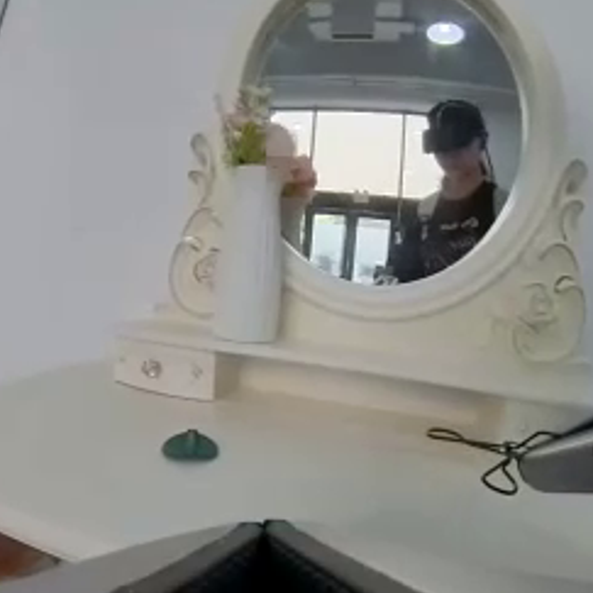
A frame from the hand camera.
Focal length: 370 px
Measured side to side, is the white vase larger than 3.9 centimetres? yes
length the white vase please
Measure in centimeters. around 23.7 centimetres
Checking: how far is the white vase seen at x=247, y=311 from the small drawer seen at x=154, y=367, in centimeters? around 15.7 centimetres
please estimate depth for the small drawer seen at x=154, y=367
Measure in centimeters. around 51.8 centimetres
